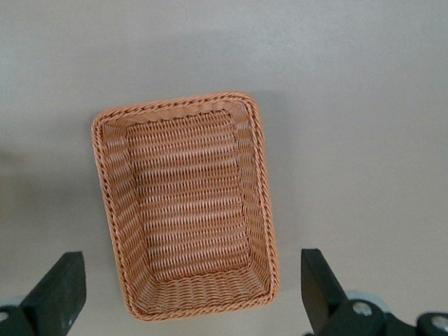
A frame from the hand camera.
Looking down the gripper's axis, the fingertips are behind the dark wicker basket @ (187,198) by 16.5 inches.
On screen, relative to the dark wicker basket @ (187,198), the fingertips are lower.
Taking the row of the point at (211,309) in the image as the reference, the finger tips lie above it.
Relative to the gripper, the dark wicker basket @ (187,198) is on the left.
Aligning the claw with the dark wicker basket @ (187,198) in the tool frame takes 1.3 inches to the left and 4.4 inches down.
